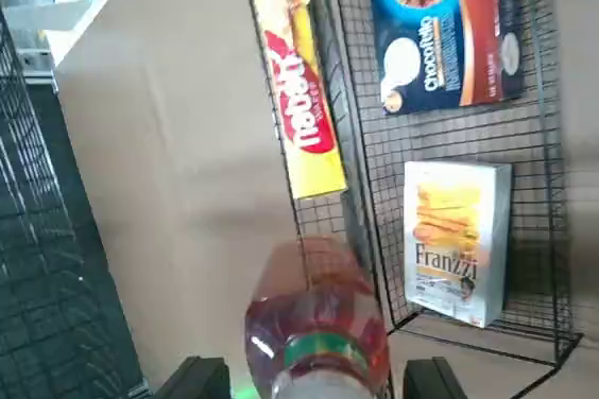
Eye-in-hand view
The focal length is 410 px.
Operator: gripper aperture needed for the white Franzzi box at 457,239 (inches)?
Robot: 4.0 inches.
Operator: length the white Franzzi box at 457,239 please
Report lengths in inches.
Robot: 6.2 inches.
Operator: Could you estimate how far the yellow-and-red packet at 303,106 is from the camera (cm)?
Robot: 25.8 centimeters.
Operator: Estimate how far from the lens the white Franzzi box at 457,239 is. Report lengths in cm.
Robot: 39.3 centimeters.
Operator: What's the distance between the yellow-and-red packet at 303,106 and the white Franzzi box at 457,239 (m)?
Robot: 0.208 meters.
